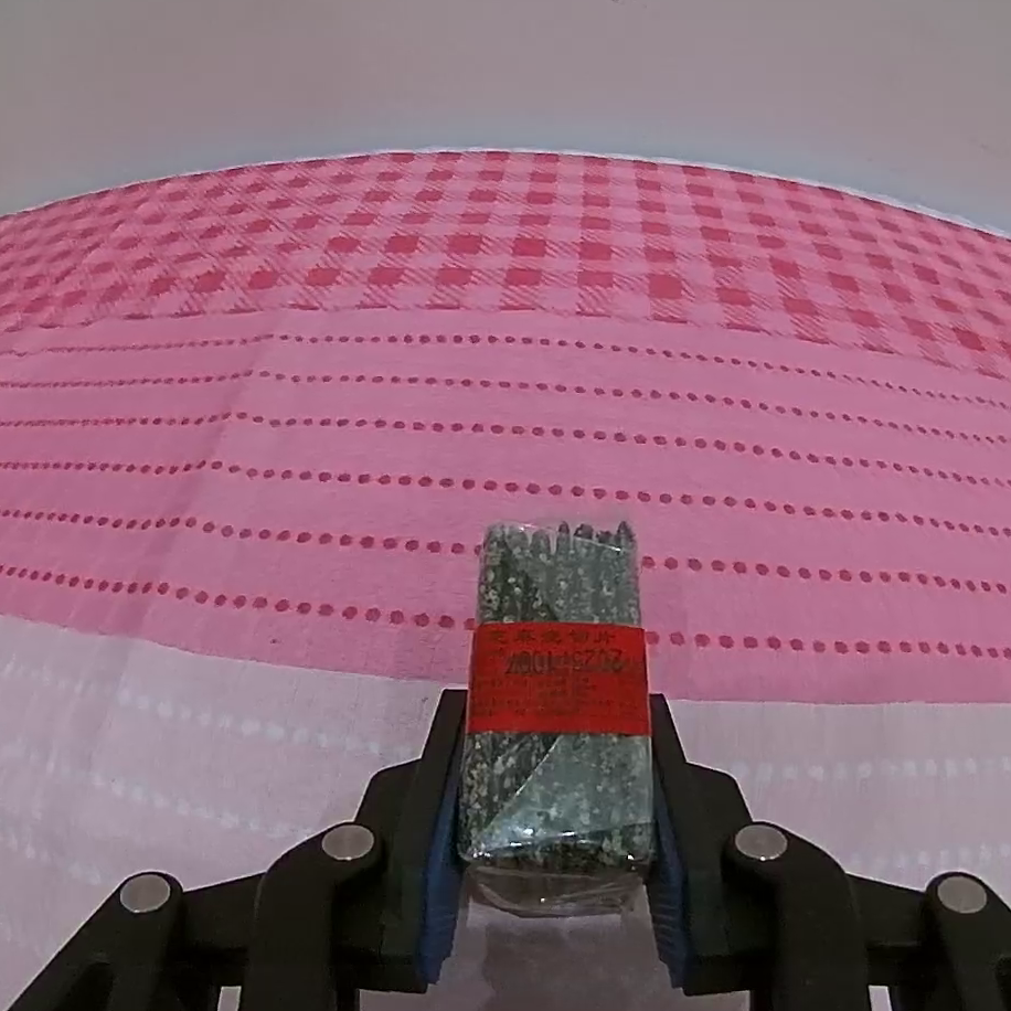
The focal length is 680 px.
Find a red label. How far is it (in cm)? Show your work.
Location: (539, 674)
Edge pixels: (470, 676), (646, 679)
Size in the image = √((646 - 470)² + (679 - 676)²) = 176 px
True size ≈ 2.6 cm
Distance from the camera = focal length × true size / size in the image = 680 × 2.6 / 176 = 10.0 cm
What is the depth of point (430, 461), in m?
0.173
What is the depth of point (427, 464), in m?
0.172
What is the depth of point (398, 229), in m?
0.258
